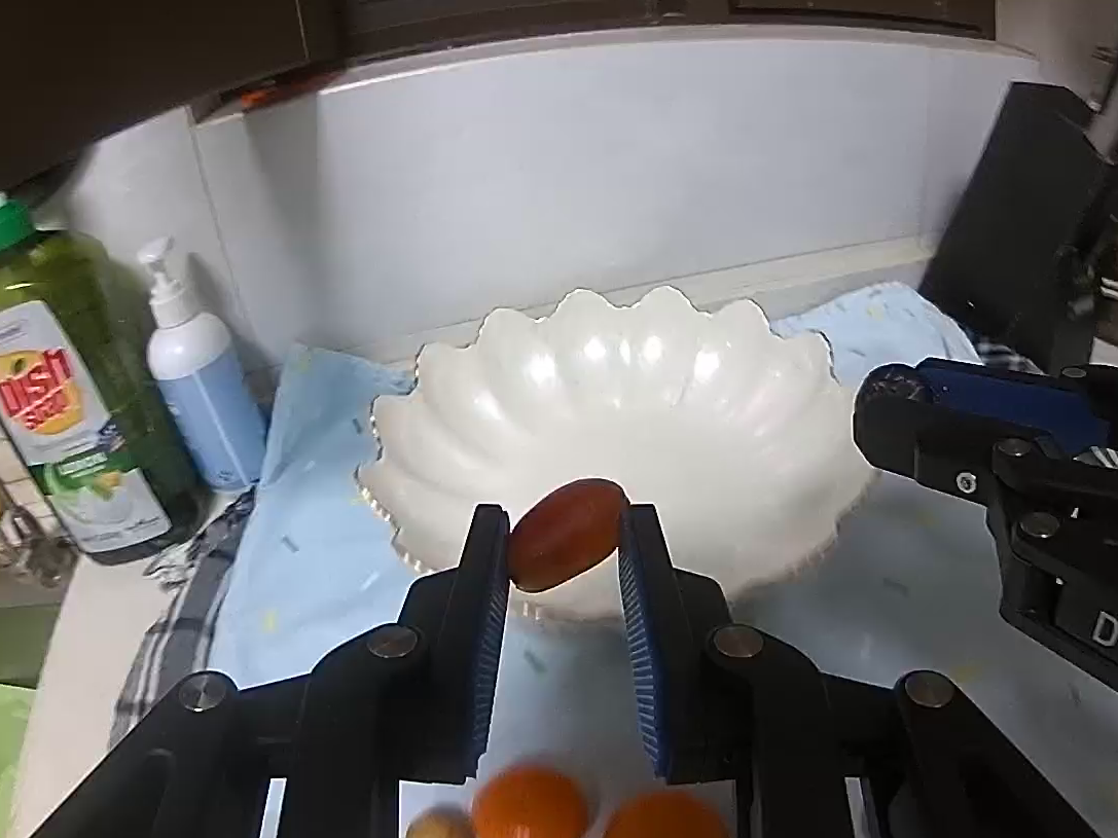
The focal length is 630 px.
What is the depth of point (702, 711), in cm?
7.1
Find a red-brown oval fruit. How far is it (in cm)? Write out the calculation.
Pixel: (568, 533)
Endpoints: (546, 495), (586, 571)
Span in the image = sqrt((586 - 546)^2 + (571 - 495)^2) = 86 px
Physical span: about 1.7 cm
Depth = focal length * physical span / span in the image = 630 * 1.7 / 86 = 12.5 cm
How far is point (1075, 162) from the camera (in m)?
0.319
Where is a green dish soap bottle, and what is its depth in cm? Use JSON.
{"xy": [77, 404], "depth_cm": 29.3}
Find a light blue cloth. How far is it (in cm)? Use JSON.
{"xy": [303, 538], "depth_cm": 36.6}
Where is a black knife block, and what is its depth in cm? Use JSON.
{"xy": [1024, 218], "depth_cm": 38.3}
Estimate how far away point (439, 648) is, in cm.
8.0
